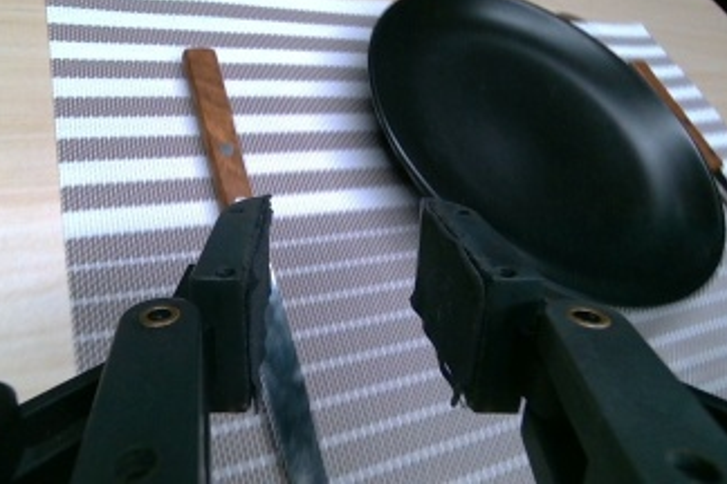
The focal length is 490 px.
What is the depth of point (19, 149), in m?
0.188
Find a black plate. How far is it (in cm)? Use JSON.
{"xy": [535, 135], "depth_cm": 27.7}
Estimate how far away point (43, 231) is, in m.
0.174
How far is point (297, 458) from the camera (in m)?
0.159
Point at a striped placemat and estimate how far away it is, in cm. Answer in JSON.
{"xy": [286, 39], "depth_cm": 26.7}
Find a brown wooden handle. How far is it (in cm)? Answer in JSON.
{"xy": [212, 99], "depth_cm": 21.9}
